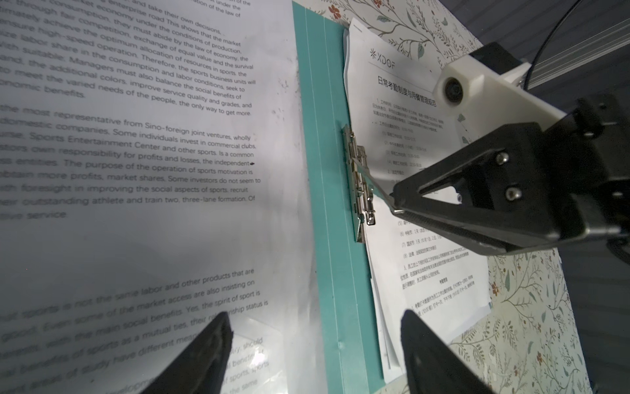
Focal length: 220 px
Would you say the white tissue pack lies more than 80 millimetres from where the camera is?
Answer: not in this picture
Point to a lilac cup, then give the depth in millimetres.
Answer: not in the image
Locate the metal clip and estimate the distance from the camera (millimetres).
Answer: (359, 184), 196 millimetres
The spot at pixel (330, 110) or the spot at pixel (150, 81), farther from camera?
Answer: spot at pixel (330, 110)
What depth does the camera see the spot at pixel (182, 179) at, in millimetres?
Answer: 127
